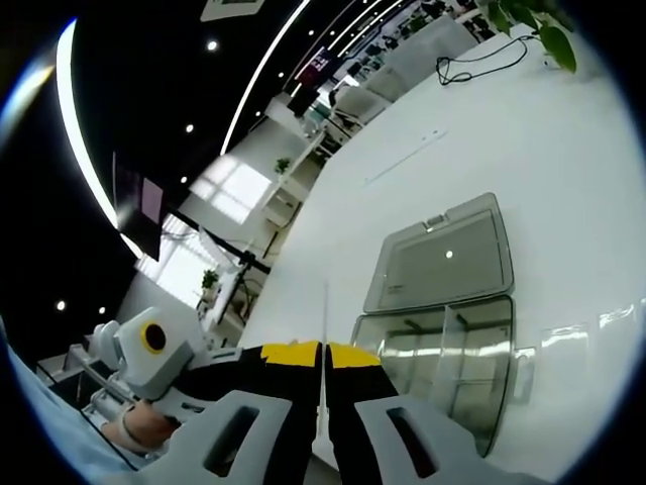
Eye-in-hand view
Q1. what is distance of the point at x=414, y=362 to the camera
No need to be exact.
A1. about 18 centimetres

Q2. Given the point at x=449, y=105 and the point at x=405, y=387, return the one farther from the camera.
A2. the point at x=449, y=105

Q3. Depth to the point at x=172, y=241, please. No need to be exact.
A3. about 390 centimetres

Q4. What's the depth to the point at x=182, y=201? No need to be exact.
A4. about 417 centimetres

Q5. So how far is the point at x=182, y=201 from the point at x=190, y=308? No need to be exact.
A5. about 247 centimetres

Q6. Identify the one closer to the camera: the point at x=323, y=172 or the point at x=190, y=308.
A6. the point at x=323, y=172

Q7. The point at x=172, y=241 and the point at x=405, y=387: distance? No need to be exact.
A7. about 510 centimetres

